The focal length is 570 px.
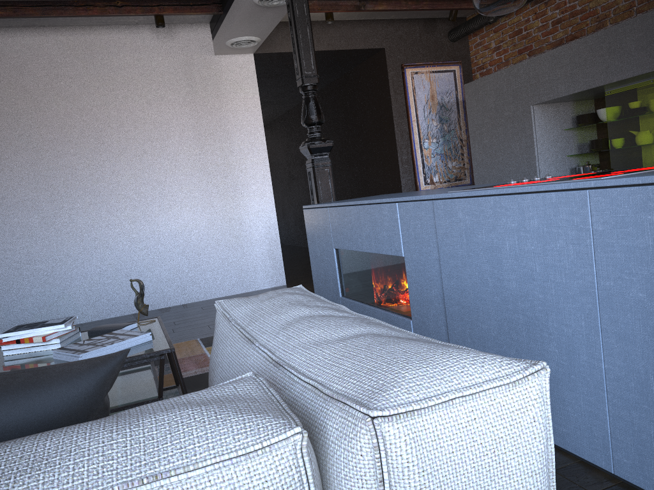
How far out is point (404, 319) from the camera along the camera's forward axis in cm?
266

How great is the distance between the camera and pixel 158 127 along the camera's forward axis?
5502mm

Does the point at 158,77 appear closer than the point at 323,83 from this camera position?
Yes

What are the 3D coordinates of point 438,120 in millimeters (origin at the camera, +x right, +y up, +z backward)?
(1283, 1472, -6519)

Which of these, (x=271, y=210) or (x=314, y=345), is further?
(x=271, y=210)

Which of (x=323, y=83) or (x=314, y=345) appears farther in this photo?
(x=323, y=83)

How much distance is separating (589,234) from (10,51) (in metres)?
5.26

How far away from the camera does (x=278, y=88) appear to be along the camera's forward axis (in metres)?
7.78

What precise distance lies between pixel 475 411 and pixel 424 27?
6.46 m

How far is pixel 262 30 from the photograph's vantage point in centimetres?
504

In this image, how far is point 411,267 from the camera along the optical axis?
8.27 feet

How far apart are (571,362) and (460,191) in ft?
2.48

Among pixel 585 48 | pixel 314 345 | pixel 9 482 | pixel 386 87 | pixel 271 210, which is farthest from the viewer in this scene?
pixel 386 87

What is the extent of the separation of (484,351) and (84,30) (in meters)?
4.86

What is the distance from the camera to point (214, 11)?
16.4 feet

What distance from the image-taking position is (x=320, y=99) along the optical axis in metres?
8.36

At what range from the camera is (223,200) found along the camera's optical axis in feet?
18.9

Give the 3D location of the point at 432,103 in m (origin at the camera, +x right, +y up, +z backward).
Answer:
(1.20, 1.66, -6.48)

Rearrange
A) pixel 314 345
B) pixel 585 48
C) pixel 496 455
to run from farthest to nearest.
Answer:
pixel 585 48
pixel 314 345
pixel 496 455

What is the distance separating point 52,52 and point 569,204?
5059mm

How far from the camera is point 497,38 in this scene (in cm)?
620

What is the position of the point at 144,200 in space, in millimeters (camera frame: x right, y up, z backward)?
(-1773, 466, -5487)

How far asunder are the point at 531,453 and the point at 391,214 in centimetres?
197
